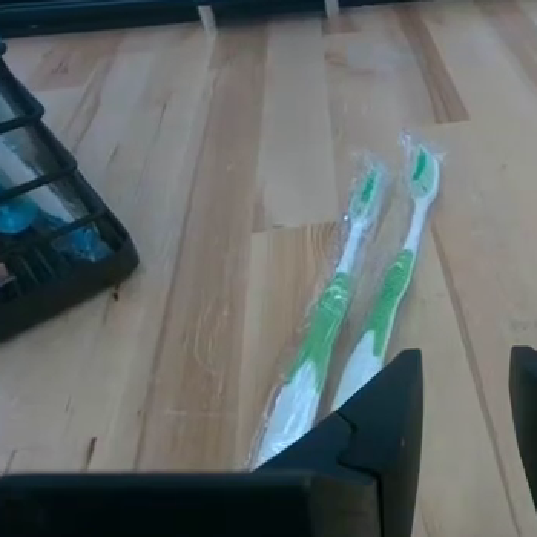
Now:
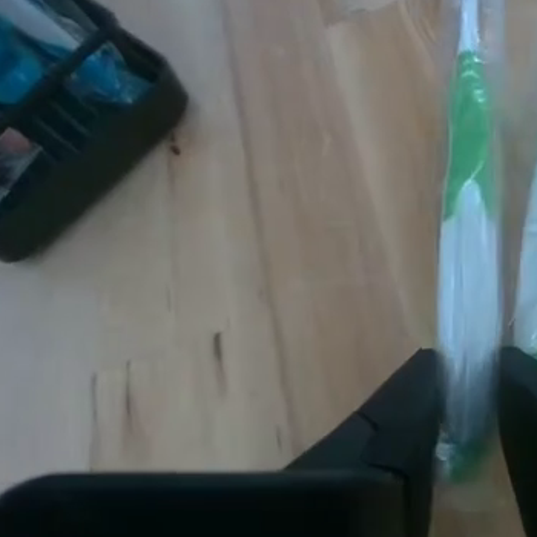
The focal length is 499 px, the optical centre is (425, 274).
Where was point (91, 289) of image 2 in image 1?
[8, 388]
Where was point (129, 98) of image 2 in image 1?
[93, 258]
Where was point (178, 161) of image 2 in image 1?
[115, 305]
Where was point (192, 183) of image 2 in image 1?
[119, 322]
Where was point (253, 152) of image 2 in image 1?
[172, 309]
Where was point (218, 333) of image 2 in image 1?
[95, 438]
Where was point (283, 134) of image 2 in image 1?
[197, 300]
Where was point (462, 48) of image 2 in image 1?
[339, 269]
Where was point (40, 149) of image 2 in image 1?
[13, 278]
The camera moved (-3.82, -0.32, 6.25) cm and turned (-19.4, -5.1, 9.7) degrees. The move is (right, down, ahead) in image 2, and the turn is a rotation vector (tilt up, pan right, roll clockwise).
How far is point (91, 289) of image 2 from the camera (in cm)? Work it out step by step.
In image 1: (8, 388)
Lens distortion: too large to triangulate
Depth ≈ 14.6 cm
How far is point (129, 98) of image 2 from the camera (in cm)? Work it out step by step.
In image 1: (93, 258)
Lens distortion: small
With the camera's turn undone = (93, 258) rotated by (19.4, 5.1, -9.7) degrees = (127, 141)
Parallax in y = 141 - 98 = 43 px
Pixels from centre = 141 - 274 = -133 px
Depth = (focal length · move down - pixels from centre · move ahead) / parallax = (499 · (-0.32) - (-133) · 6.25) / 43 = (-159.68 - (-831.25)) / 43 = 671.57 / 43 = 15.6 cm
